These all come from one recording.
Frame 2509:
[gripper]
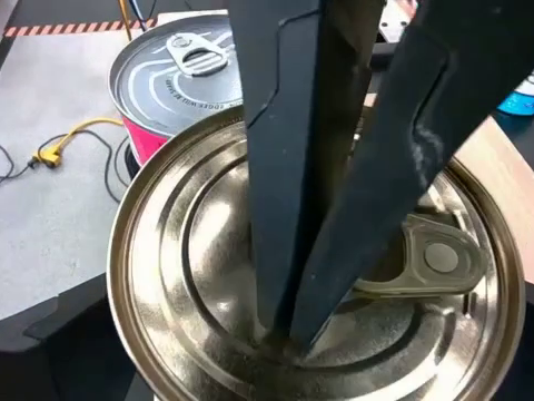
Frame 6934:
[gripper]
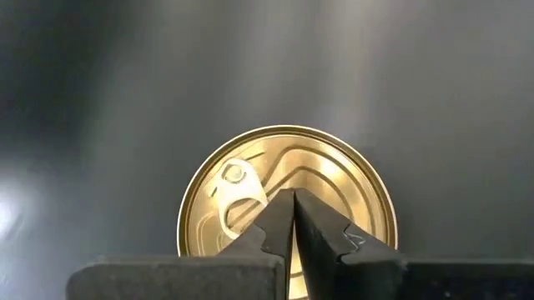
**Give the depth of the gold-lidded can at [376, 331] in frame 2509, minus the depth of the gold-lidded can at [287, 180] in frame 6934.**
-5.1 centimeters

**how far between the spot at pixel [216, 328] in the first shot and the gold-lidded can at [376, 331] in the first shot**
3.6 centimeters

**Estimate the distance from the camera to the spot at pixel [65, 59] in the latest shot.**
14.2 centimeters

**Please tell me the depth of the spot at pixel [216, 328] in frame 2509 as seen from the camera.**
8.1 centimeters

